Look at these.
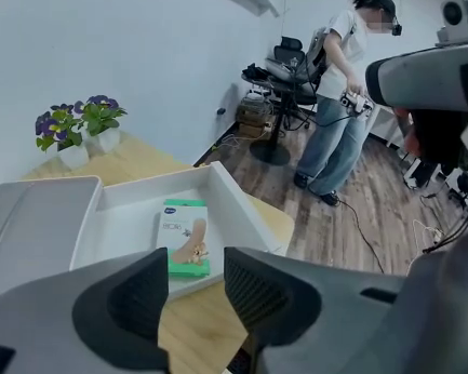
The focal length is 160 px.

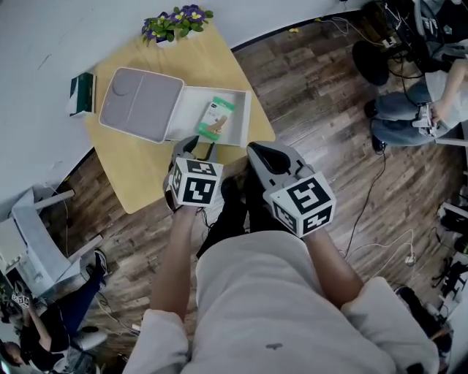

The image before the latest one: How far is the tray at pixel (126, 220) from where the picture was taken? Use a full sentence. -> Seen from the camera, the tray at pixel (126, 220) lies at a depth of 0.21m.
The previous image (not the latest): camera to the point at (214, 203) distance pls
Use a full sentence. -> Seen from the camera, the point at (214, 203) lies at a depth of 0.28m.
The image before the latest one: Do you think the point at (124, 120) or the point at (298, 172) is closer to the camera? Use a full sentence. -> Of the point at (298, 172) and the point at (124, 120), the one nearer the lens is the point at (124, 120).
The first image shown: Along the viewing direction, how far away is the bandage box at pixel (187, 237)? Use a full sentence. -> The bandage box at pixel (187, 237) has a depth from the camera of 0.21m.
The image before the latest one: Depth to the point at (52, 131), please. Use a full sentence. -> Seen from the camera, the point at (52, 131) lies at a depth of 0.18m.
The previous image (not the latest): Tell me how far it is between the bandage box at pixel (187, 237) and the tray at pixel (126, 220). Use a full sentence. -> The estimated distance from the tray at pixel (126, 220) to the bandage box at pixel (187, 237) is 0.10m.
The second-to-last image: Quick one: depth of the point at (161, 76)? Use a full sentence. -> The distance between the lens and the point at (161, 76) is 0.58m.
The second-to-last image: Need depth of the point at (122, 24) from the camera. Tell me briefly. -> The camera is separated from the point at (122, 24) by 0.30m.
